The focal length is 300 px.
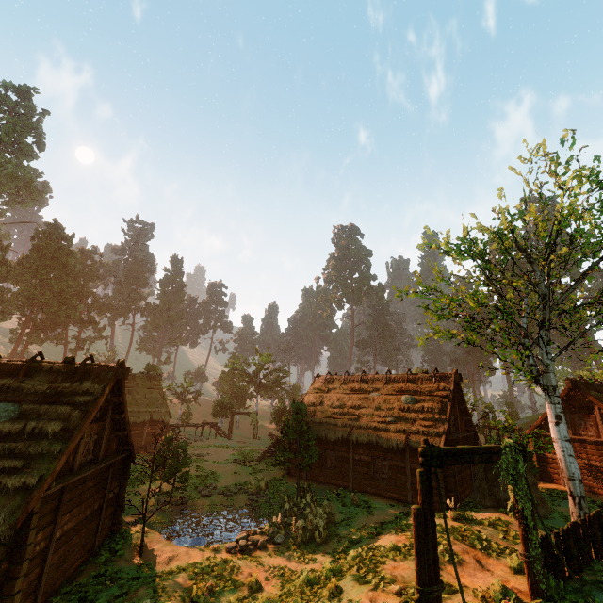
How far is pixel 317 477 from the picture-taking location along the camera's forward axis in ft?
72.4

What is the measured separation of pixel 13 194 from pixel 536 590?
77732 mm

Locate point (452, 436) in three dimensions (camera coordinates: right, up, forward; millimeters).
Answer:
(9553, -8541, 19047)

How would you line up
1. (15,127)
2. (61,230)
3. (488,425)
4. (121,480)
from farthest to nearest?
(15,127) → (61,230) → (488,425) → (121,480)

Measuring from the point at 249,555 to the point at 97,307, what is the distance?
200ft

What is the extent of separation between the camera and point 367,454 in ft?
66.1

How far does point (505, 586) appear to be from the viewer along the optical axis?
780 cm

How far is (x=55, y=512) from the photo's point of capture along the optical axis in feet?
32.8

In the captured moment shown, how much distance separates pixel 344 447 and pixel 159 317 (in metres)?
61.3

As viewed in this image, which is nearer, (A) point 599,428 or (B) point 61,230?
(A) point 599,428

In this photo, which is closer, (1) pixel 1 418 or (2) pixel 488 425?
(1) pixel 1 418

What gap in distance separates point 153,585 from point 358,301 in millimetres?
69983

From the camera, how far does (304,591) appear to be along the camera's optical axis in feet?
31.3

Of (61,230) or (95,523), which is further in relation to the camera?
(61,230)

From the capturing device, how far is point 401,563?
31.7 ft

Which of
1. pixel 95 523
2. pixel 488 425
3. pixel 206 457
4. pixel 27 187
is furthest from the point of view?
pixel 27 187

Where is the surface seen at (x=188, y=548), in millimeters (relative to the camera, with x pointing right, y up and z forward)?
(-5240, -11510, 14031)

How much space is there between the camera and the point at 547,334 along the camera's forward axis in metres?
14.0

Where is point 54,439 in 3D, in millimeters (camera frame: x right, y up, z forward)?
(-8383, -4678, 10219)

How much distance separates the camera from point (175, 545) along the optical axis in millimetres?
14492

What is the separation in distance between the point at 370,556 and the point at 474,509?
26.5 ft

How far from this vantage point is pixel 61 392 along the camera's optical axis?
39.0ft

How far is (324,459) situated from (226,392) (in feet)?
143
